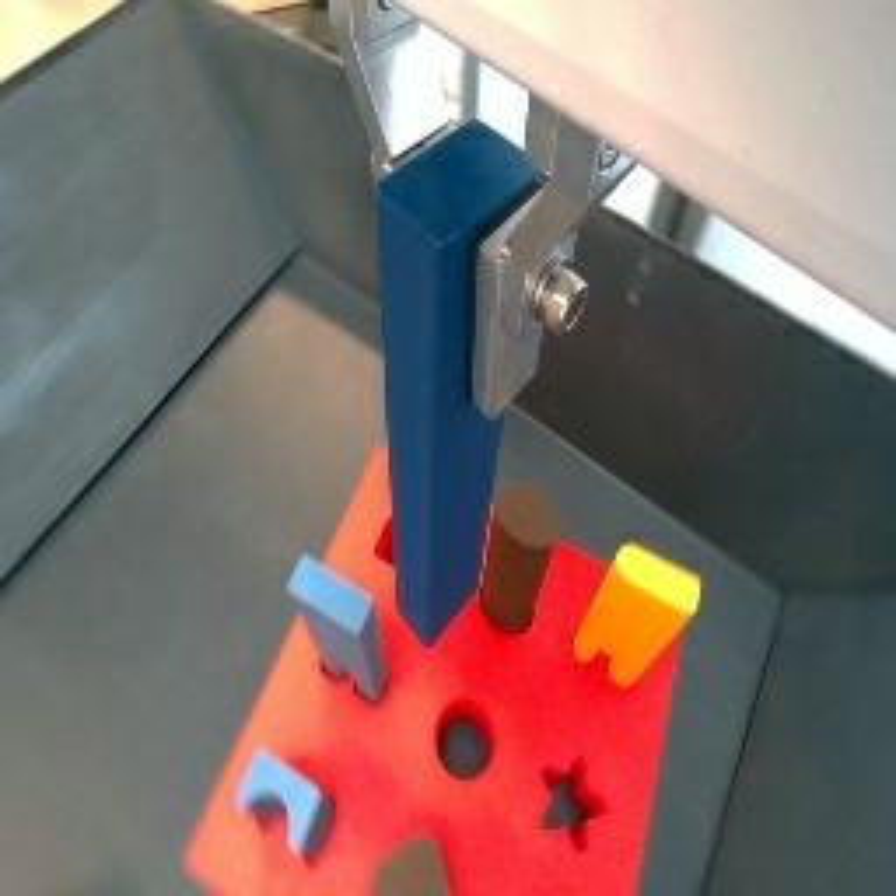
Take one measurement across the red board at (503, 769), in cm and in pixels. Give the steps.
True span ≈ 23.0 cm
Endpoints: (279, 663), (645, 837)
Span in pixels = √((645 − 279)² + (837 − 663)²) = 405 px
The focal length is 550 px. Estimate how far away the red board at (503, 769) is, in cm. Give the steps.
Distance from the camera = focal length × true span / span in pixels = 550 × 23.0 / 405 = 31.2 cm
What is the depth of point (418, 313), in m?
0.127
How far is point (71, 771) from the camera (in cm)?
36.4
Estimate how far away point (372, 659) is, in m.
0.288
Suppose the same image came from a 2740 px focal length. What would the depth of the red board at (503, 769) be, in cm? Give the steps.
Distance from the camera = focal length × true span / span in pixels = 2740 × 23.0 / 405 = 155.6 cm
